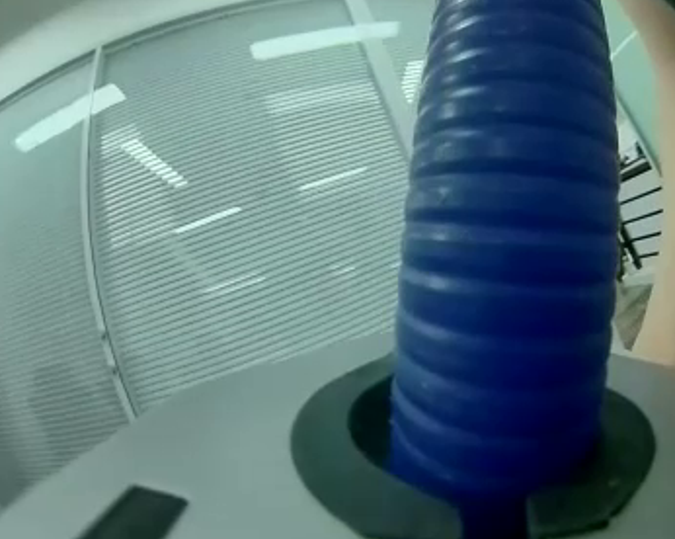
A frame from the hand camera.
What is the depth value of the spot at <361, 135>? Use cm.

107 cm.

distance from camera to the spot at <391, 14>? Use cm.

108 cm.

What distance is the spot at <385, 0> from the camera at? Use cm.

109 cm.

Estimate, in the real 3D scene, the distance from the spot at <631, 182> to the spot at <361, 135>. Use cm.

249 cm.

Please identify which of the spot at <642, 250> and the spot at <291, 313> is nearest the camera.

The spot at <291, 313>.

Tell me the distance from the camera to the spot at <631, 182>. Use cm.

163 cm.

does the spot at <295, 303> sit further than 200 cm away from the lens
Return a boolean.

False

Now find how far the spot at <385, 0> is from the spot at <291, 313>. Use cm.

149 cm.

